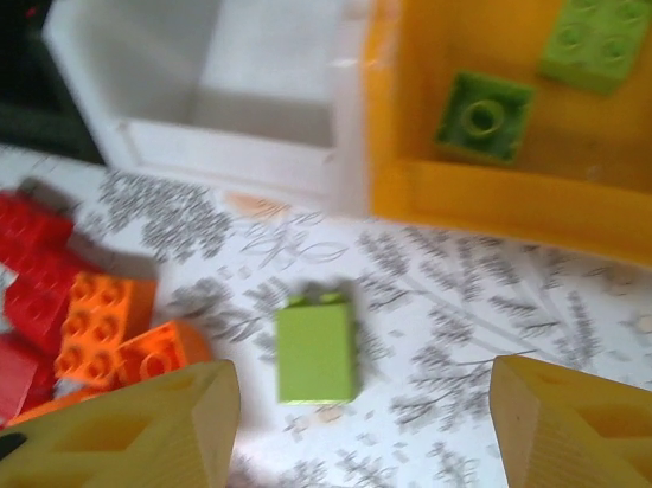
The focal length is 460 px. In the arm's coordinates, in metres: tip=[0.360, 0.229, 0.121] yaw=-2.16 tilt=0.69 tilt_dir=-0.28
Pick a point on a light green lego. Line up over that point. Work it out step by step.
Light green lego: at (315, 348)
Where the gripper would land: (425, 340)
Offset right in the picture ≈ -0.043 m
Offset up in the picture ≈ -0.002 m
Picture right, in the arm's axes = (cos(yaw), sin(yaw)) = (cos(-2.16), sin(-2.16)) = (-0.556, -0.831)
Picture up, in the arm's axes = (-sin(yaw), cos(yaw)) = (0.831, -0.556)
Move = offset right * picture right + offset up * picture up = -0.043 * (-0.556, -0.831) + (-0.002) * (0.831, -0.556) = (0.022, 0.037) m
Target = tip + move = (0.360, 0.229) + (0.022, 0.037) = (0.382, 0.266) m
Distance to move = sqrt(0.022^2 + 0.037^2) = 0.043 m
Lined up to begin with (within 0.02 m)? 0.043 >= 0.02, so no
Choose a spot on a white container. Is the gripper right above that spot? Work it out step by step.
White container: at (273, 37)
Where the gripper would land: (425, 340)
Offset right in the picture ≈ -0.069 m
Offset up in the picture ≈ 0.148 m
Picture right, in the arm's axes = (cos(yaw), sin(yaw)) = (cos(-2.16), sin(-2.16)) = (-0.556, -0.831)
Picture up, in the arm's axes = (-sin(yaw), cos(yaw)) = (0.831, -0.556)
Move = offset right * picture right + offset up * picture up = -0.069 * (-0.556, -0.831) + 0.148 * (0.831, -0.556) = (0.161, -0.025) m
Target = tip + move = (0.360, 0.229) + (0.161, -0.025) = (0.521, 0.204) m
Distance to move = sqrt(0.161^2 + (-0.025)^2) = 0.163 m
Lined up (within 0.02 m)? 0.163 >= 0.02, so no
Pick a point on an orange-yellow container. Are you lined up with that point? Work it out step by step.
Orange-yellow container: at (545, 199)
Where the gripper would land: (425, 340)
Offset right in the picture ≈ 0.046 m
Offset up in the picture ≈ 0.048 m
Picture right, in the arm's axes = (cos(yaw), sin(yaw)) = (cos(-2.16), sin(-2.16)) = (-0.556, -0.831)
Picture up, in the arm's axes = (-sin(yaw), cos(yaw)) = (0.831, -0.556)
Move = offset right * picture right + offset up * picture up = 0.046 * (-0.556, -0.831) + 0.048 * (0.831, -0.556) = (0.014, -0.065) m
Target = tip + move = (0.360, 0.229) + (0.014, -0.065) = (0.374, 0.164) m
Distance to move = sqrt(0.014^2 + (-0.065)^2) = 0.066 m
Lined up (within 0.02 m)? 0.066 >= 0.02, so no
